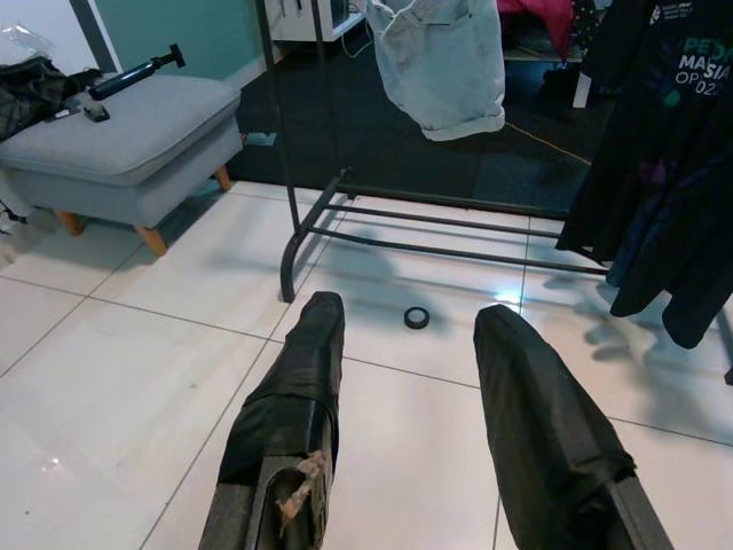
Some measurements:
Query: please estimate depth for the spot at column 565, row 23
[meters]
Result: Around 1.547 m.
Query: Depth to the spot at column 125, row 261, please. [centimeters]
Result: Around 133.6 cm.
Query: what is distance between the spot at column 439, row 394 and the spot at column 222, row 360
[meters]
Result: Around 0.486 m.
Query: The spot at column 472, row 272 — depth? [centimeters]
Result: Around 119.9 cm.
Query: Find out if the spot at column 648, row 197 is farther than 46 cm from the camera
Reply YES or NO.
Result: YES.
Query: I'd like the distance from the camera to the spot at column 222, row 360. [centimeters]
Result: Around 104.8 cm.
